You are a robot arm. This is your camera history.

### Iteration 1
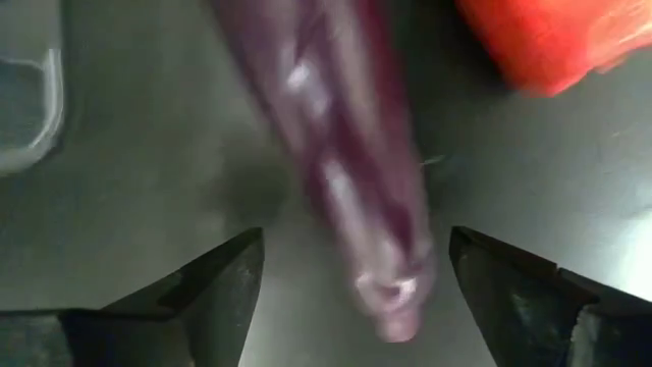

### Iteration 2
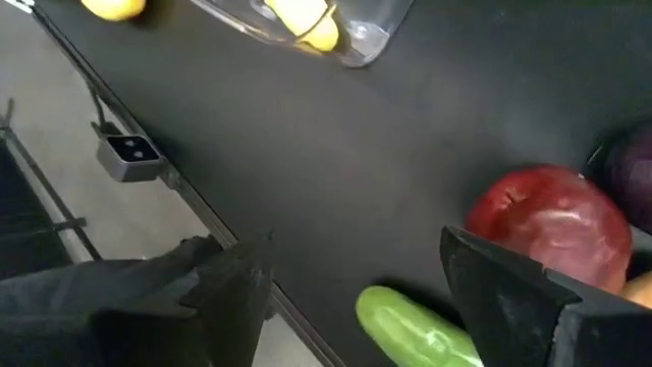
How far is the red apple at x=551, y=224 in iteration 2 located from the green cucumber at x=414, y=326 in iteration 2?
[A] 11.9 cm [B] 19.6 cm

A

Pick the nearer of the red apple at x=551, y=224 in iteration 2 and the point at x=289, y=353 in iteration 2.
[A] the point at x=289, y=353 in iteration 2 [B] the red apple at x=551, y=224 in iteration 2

B

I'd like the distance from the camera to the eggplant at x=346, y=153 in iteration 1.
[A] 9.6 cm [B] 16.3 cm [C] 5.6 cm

A

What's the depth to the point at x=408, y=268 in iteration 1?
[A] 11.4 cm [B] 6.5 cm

A

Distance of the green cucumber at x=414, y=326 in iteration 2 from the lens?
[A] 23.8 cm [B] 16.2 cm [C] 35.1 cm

A

